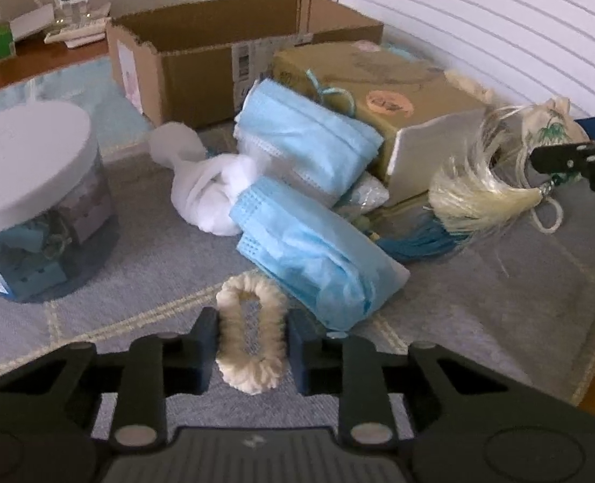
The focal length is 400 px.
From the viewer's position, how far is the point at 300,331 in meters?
0.118

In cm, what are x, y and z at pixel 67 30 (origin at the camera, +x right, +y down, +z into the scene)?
(-42.4, -39.7, 58.5)

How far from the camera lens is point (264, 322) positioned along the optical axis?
0.143m

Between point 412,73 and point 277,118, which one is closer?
point 277,118

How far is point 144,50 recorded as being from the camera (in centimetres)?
24.3

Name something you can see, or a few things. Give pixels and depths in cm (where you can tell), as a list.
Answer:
- cardboard box (205, 61): 25.6 cm
- cream scrunchie (250, 334)

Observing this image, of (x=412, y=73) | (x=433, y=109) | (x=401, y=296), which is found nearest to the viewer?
(x=401, y=296)

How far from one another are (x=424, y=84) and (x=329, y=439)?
25.2 cm

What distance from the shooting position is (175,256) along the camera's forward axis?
214 millimetres

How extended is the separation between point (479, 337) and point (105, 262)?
0.679 feet

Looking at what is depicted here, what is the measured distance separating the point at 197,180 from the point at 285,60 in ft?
0.398

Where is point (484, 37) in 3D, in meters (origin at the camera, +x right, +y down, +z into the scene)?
(0.227, -0.232, 0.389)

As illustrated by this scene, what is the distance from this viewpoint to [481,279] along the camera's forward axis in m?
0.217

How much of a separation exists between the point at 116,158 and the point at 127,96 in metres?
0.095

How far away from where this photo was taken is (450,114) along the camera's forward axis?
0.230 meters

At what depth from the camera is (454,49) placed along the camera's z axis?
434mm

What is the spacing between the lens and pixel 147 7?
2.731 ft

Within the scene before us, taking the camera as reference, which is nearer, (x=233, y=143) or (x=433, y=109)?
(x=433, y=109)
